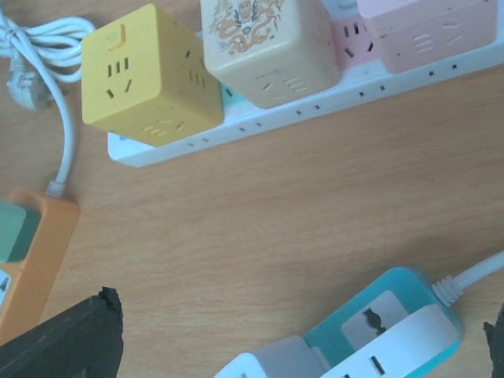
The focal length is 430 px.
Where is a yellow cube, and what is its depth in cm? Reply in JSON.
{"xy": [145, 77], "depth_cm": 22.9}
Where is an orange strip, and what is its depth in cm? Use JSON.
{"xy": [9, 277], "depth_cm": 32.2}
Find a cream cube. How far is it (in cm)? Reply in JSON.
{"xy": [264, 28], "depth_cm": 20.6}
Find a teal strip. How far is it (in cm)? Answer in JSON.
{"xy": [393, 288], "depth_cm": 21.3}
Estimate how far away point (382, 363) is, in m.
0.155
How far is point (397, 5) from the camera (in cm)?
18.2
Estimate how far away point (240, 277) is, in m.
0.281
